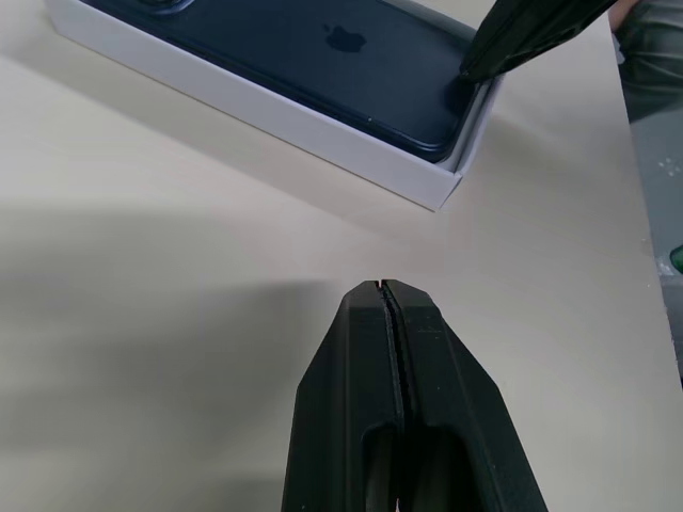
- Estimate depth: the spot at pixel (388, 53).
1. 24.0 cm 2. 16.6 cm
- 2.
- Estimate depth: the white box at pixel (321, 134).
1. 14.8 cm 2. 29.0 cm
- 1.
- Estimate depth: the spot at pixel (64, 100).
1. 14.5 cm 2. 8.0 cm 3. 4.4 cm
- 1.
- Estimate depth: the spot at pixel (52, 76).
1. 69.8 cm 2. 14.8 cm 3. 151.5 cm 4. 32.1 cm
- 2.
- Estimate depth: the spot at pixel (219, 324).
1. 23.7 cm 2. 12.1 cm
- 2.
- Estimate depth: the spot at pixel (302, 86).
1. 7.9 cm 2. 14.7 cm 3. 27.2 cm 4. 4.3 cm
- 2.
